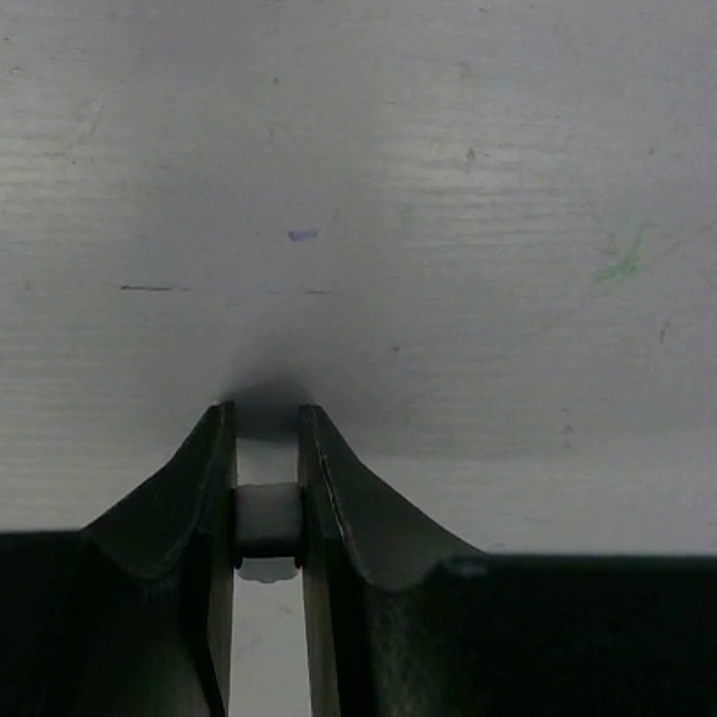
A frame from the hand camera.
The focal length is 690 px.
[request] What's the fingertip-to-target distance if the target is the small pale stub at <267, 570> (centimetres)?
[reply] About 4.0 centimetres.
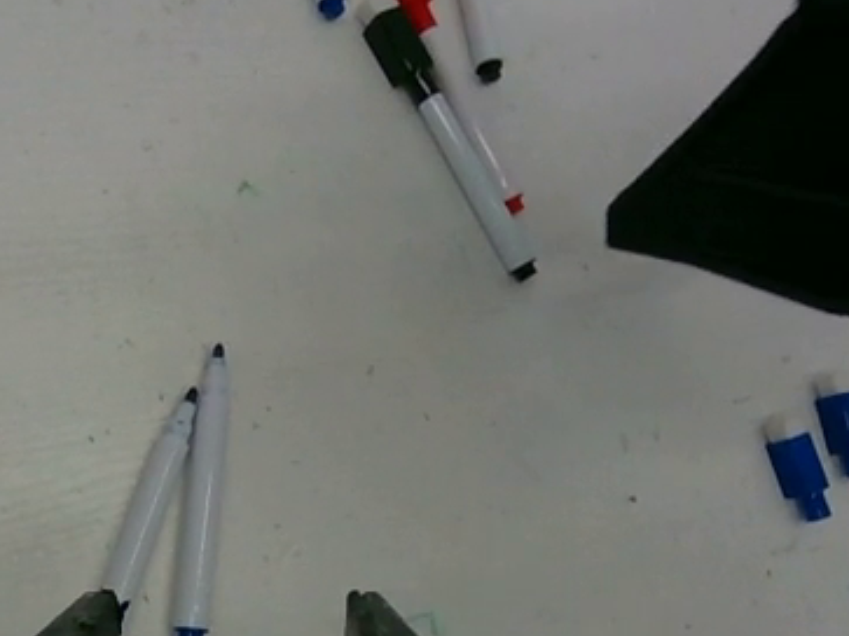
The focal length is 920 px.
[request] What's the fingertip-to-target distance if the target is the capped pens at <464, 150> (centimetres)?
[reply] About 22.2 centimetres.
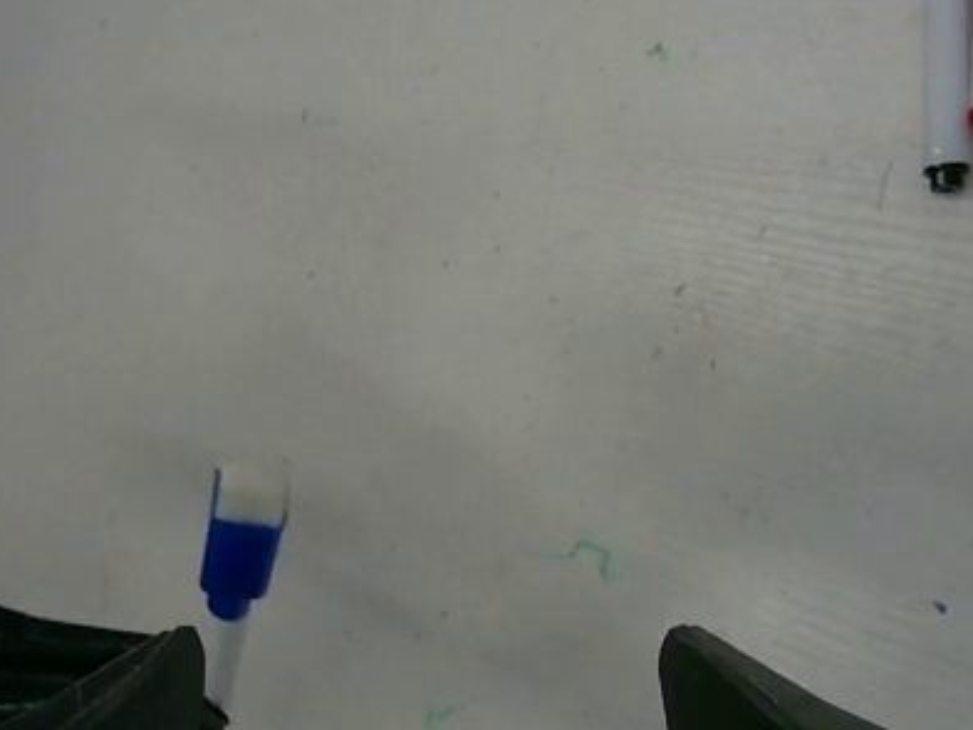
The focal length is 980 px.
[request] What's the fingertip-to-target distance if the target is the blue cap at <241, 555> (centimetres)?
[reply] About 3.7 centimetres.
